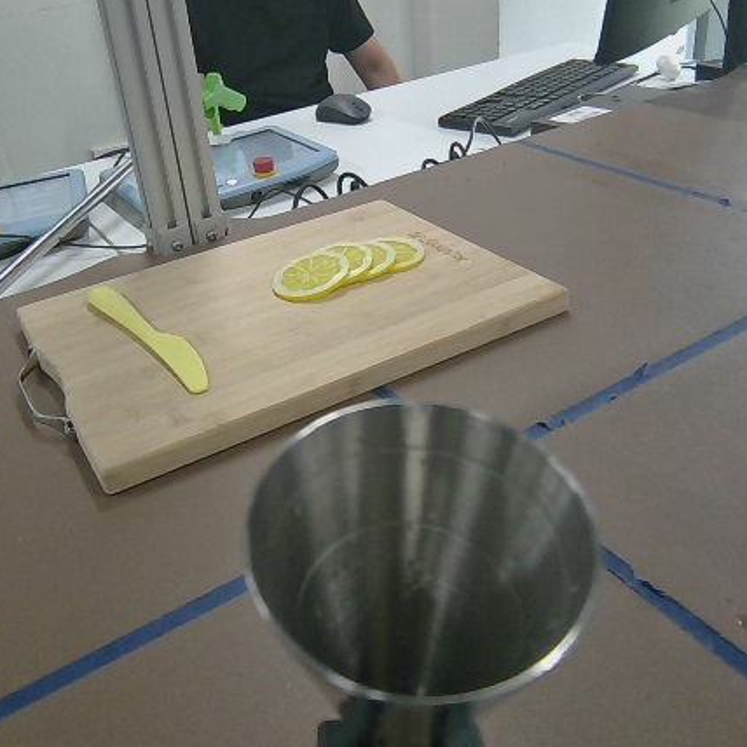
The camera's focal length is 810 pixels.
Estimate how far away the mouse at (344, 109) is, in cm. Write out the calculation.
Physical size ≈ 9.5 cm
Edges: (316, 109), (370, 109)
Size in the image = 370 - 316 = 54 px
Distance from the camera = focal length · physical size / size in the image = 810 · 9.5 / 54 = 142.5 cm
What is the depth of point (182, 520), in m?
0.414
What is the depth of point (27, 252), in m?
0.933
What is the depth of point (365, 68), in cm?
194.5
